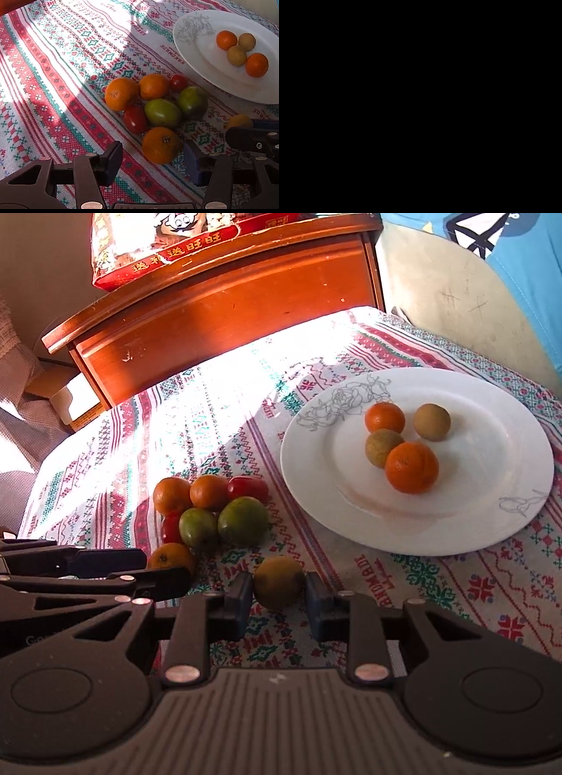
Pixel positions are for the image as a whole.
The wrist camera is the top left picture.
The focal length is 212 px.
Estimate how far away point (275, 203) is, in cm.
5.7
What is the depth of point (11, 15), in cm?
25.5
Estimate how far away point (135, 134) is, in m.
0.186
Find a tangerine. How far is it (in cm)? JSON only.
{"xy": [161, 144], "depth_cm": 16.1}
